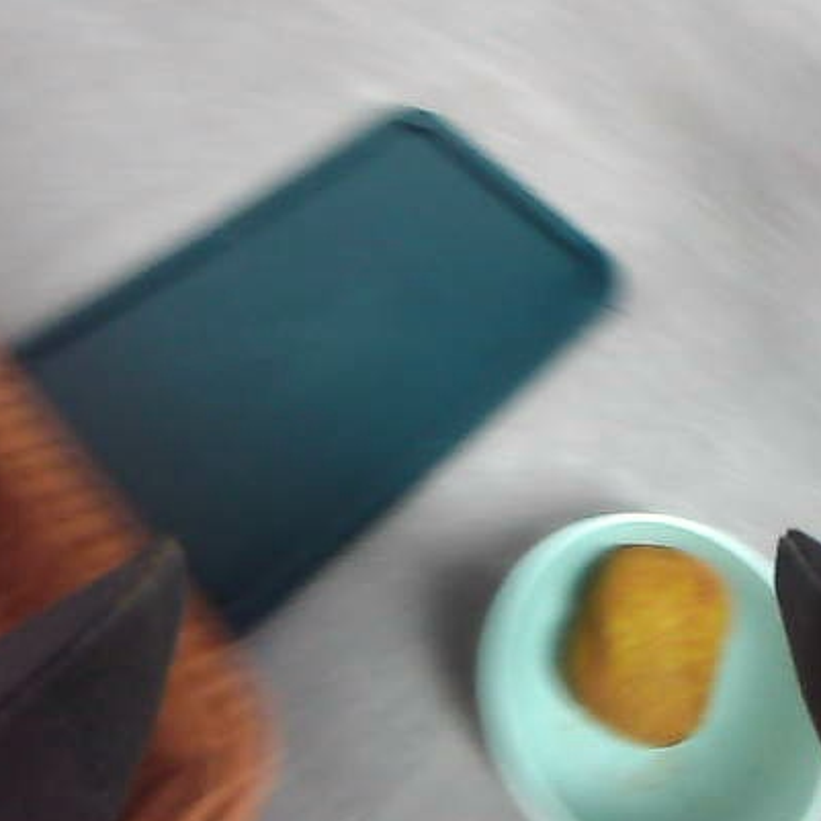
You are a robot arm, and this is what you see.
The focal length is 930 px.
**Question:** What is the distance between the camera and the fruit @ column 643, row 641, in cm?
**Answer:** About 32.9 centimetres.

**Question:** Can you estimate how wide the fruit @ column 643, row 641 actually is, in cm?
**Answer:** About 5.3 centimetres.

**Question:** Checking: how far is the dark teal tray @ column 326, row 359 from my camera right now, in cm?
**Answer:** About 41.9 centimetres.

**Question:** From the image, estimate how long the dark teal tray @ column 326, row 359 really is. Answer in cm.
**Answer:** About 24.2 centimetres.

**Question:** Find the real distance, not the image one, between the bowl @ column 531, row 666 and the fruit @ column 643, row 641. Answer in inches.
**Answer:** About 2.2 inches.

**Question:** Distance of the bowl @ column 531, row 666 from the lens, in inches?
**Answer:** About 14.3 inches.

